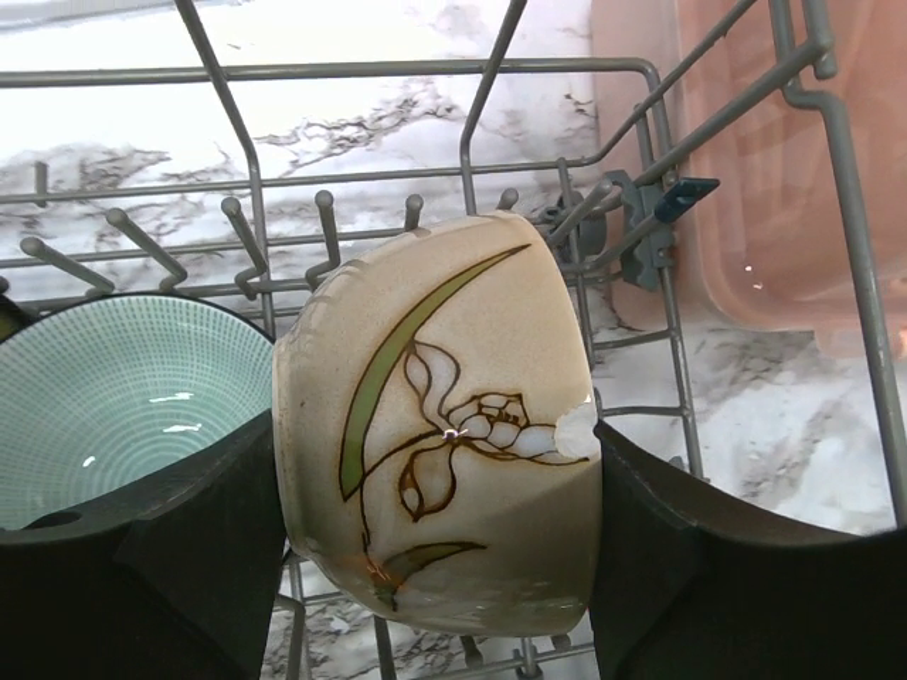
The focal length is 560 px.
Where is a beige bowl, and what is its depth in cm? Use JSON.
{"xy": [440, 473], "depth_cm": 10.6}
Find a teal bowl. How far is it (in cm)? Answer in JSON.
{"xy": [121, 383], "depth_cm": 19.8}
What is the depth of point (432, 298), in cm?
11.1
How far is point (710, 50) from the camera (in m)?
0.17
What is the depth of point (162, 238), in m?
0.26
